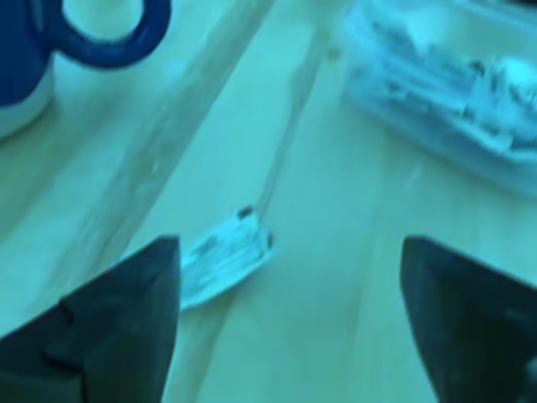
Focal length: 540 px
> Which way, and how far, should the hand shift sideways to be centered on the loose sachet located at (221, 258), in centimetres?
Left 1.7 centimetres
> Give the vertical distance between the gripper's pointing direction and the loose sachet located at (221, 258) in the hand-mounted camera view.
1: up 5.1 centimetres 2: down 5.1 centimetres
2
